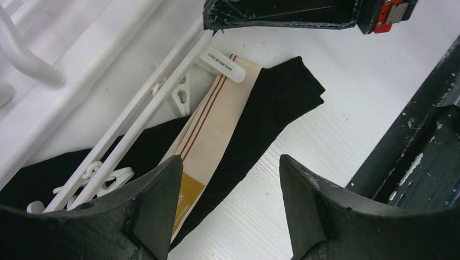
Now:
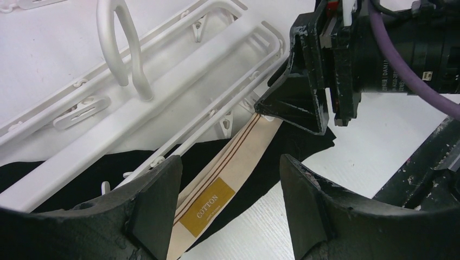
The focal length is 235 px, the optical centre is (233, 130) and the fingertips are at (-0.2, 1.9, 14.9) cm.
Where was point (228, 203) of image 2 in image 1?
[198, 200]
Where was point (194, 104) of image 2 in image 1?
[138, 72]
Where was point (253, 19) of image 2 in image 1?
out of view
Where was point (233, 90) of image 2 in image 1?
[183, 47]
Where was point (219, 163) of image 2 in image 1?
[179, 152]
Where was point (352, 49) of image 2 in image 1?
out of view
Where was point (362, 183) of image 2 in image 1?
[358, 140]
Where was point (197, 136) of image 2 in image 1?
[145, 119]
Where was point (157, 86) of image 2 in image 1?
[67, 62]
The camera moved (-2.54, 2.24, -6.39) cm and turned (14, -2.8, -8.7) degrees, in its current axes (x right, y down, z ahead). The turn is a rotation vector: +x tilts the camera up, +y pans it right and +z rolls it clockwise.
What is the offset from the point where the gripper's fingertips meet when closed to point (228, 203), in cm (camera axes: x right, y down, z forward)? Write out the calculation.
Match in image 1: (198, 200)
Lens distortion: small
Without the rotation = (198, 200) rotated by (-14, 2.8, 8.7) degrees = (191, 262)
Shift in y = 262 - 203 = 59 px
Pixels from centre = 262 - 130 = 132 px
Depth = (focal length * move down - pixels from centre * move ahead) / shift = (235 * 2.24 - 132 * (-6.39)) / 59 = (526.4 - (-843.48)) / 59 = 1369.88 / 59 = 23.2 cm
Right of the camera = (x - centre x) * depth / focal length = (228 - 233) * 23.2 / 235 = -0.5 cm
Down from the camera = (y - centre y) * depth / focal length = (203 - 130) * 23.2 / 235 = 7.2 cm
From the fingertips = (right, down, depth) - fingertips = (-0.5, 7.2, 23.2) - (-0.2, 1.9, 14.9) = (-0.3, 5.3, 8.3) cm
Between the fingers? no
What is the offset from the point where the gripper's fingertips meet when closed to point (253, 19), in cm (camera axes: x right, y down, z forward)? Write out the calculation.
Match in image 1: out of view, so can't triangulate
Depth by eye ≈ 29.6 cm
Right of the camera = (x - centre x) * depth / focal length = (253 - 233) * 29.6 / 235 = 2.5 cm
Down from the camera = (y - centre y) * depth / focal length = (19 - 130) * 29.6 / 235 = -14.0 cm
From the fingertips = (right, down, depth) - fingertips = (2.5, -14.0, 29.6) - (-0.2, 1.9, 14.9) = (2.7, -15.9, 14.7) cm
Between the fingers? no
